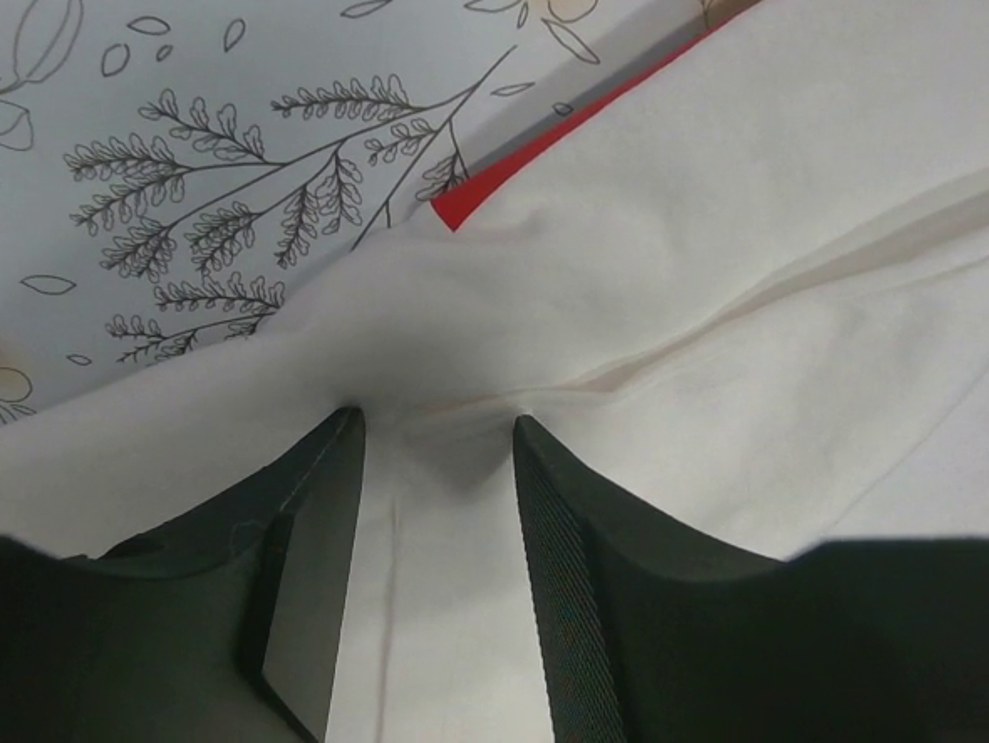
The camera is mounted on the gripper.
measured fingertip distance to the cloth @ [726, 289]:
7.1 centimetres
